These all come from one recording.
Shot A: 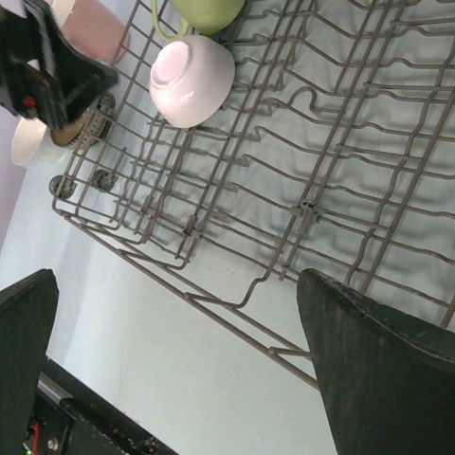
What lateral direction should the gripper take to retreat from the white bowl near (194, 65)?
left
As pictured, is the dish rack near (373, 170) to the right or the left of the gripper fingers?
right
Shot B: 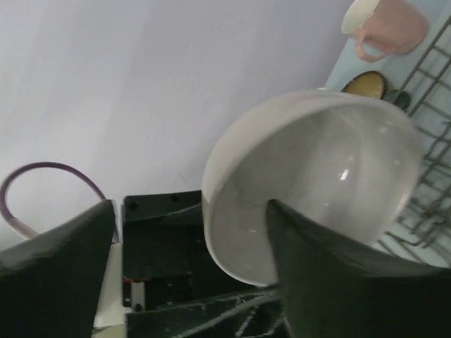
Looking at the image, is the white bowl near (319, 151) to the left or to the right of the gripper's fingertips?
right
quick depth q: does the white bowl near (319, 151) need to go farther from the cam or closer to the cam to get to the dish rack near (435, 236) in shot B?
farther
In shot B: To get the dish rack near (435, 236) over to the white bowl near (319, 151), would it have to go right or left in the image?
left
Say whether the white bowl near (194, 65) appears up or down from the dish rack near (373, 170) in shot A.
up
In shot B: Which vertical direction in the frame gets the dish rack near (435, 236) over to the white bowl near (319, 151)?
up
